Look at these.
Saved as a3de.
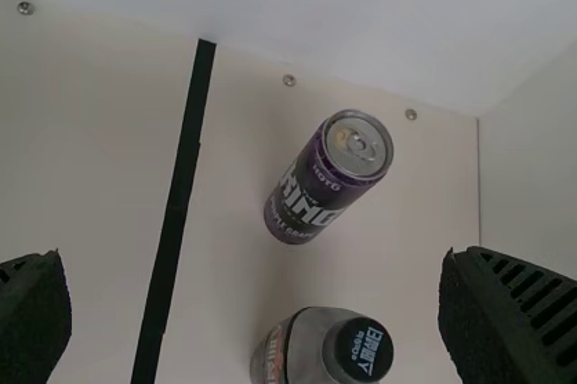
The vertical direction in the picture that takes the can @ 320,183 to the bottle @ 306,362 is down.
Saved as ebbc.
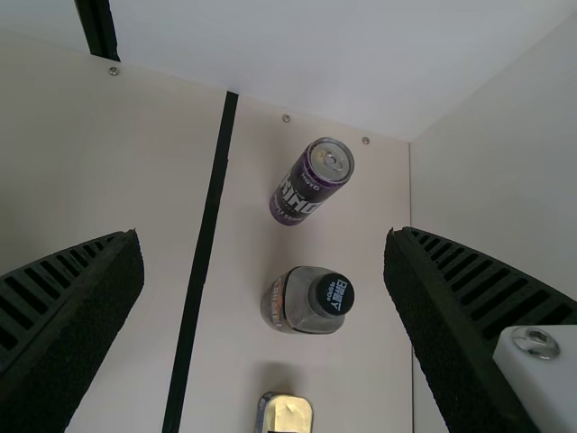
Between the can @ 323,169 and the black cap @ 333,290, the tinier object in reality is the black cap.
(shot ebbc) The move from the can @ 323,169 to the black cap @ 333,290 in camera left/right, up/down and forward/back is 0 cm to the right, 12 cm down and 6 cm back.
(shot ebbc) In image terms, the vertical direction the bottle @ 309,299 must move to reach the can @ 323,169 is up.
